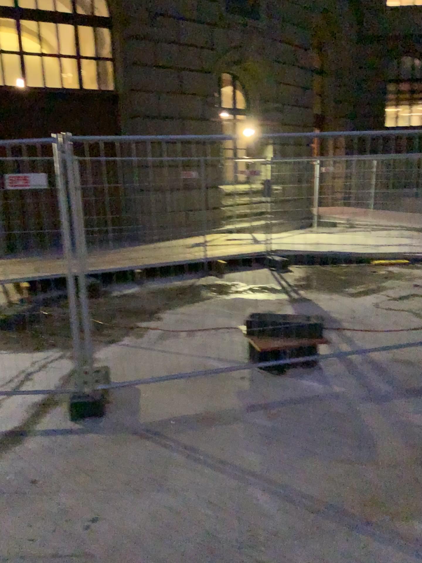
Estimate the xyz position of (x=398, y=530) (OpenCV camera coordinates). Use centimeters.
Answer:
(87, 118, 217)

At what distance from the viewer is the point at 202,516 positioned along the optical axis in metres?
2.29

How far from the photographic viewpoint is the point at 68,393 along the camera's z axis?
12.1ft

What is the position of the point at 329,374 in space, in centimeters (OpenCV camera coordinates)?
(100, 82, 389)

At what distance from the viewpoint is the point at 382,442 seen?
9.57 ft

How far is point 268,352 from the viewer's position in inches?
157

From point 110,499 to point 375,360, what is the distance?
2.68 m

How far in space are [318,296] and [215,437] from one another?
145cm

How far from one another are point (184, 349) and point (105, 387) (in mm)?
911

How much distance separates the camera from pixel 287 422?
124 inches

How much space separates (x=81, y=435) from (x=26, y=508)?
72cm

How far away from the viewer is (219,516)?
228 cm

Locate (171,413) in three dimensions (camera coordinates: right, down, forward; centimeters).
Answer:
(-28, 99, 334)

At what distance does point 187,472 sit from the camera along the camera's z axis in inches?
104

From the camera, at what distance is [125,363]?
13.9 ft

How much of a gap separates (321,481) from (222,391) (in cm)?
125

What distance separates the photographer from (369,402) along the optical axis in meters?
3.42

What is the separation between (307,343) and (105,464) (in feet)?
6.41
